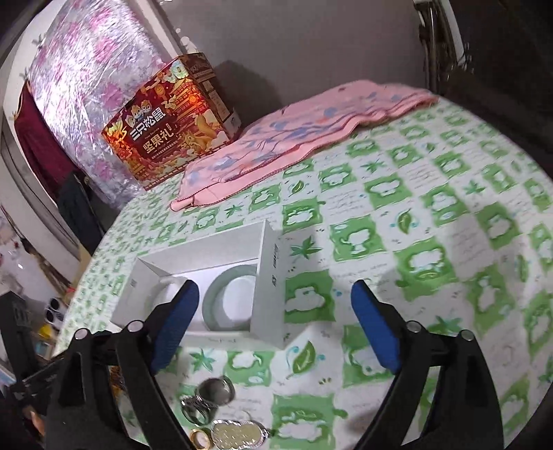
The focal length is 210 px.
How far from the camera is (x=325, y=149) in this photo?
0.297 metres

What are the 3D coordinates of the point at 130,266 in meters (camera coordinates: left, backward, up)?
(0.256, -0.310, -0.069)

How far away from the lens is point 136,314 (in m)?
0.198

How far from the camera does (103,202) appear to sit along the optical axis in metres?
0.856

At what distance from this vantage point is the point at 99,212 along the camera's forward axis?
33.66 inches

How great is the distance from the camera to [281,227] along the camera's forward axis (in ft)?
0.728

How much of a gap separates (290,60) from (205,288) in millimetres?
646

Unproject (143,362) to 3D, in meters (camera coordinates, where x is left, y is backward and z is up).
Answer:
(0.040, -0.046, -0.041)

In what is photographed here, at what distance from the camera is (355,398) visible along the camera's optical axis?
0.090 m

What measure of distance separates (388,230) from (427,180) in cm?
8.1

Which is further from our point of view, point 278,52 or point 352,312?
point 278,52

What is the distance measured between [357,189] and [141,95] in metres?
0.567

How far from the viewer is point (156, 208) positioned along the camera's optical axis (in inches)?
17.22

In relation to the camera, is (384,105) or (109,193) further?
(109,193)

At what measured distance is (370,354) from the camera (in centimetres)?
10.6

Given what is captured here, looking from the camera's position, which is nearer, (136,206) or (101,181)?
(136,206)

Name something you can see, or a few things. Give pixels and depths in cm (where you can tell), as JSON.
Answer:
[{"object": "red gift carton", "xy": [172, 124], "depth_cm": 46.7}, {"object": "white open box", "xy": [269, 277], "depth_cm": 14.8}, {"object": "gold ring", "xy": [200, 438]}, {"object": "oval pendant", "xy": [238, 432]}, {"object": "folded pink cloth", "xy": [293, 138], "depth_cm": 33.8}, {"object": "green jade bangle", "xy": [228, 304]}]

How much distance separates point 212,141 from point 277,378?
531mm
